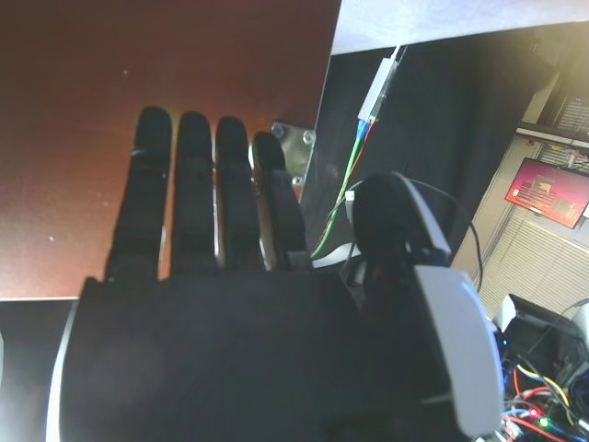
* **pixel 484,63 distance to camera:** 37.9 in
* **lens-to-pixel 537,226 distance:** 97.7 in
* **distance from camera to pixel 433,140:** 38.2 in
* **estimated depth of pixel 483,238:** 118.9 in
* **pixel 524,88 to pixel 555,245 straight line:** 73.7 in
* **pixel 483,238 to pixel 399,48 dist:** 125.6 in
